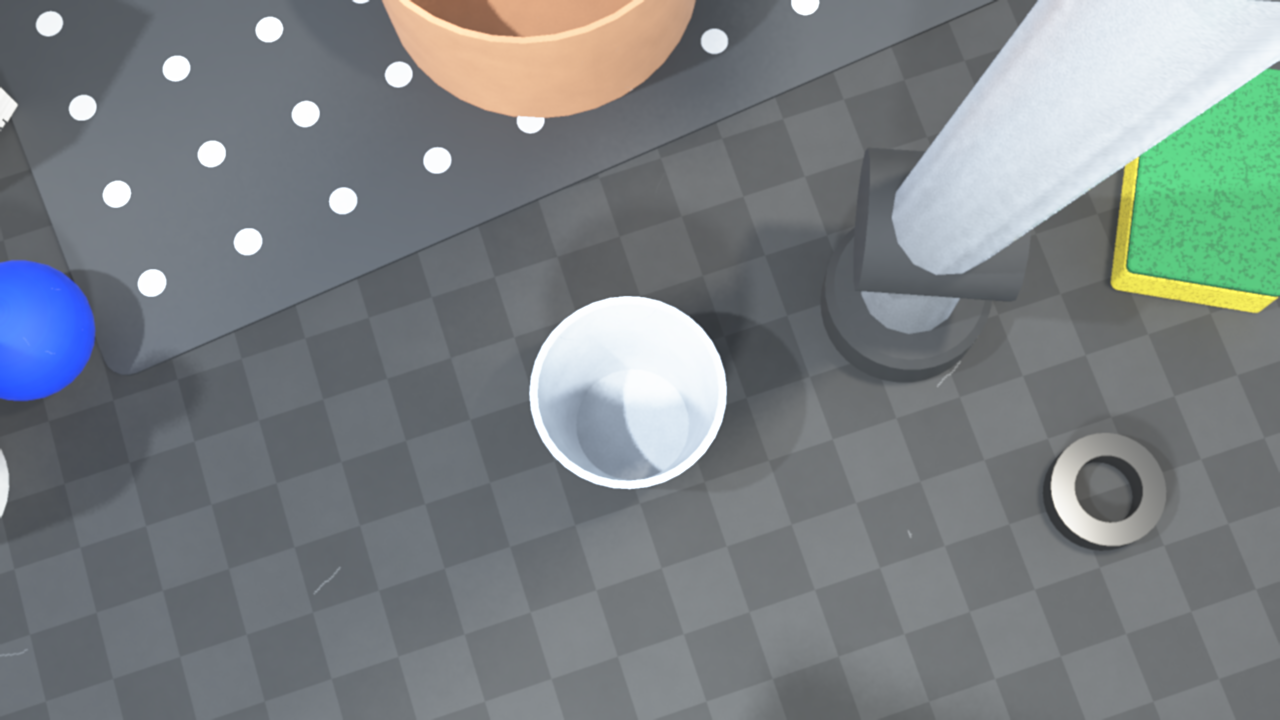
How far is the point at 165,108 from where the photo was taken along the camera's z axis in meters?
0.846

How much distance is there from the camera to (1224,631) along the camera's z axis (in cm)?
77.4

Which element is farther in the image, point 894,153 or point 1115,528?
point 1115,528

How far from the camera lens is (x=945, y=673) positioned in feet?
2.534

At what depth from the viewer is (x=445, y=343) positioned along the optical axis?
2.678ft

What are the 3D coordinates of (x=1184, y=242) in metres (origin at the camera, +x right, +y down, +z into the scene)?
(0.259, -0.056, 0.784)

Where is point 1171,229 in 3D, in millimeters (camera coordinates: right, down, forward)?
(253, -62, 786)

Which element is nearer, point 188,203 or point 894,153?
point 894,153

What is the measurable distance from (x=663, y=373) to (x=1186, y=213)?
261 millimetres

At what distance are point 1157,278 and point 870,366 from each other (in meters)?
0.143

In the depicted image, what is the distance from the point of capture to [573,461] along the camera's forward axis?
73.4cm

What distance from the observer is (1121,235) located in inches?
31.82

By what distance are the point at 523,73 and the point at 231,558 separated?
27.1 centimetres

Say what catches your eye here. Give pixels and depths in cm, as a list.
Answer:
- sponge (1208, 206): 78.8 cm
- cup (628, 392): 80.4 cm

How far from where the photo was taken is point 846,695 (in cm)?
77.1

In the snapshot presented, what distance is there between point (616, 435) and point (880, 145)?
20.1cm

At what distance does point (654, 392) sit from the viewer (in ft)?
2.637
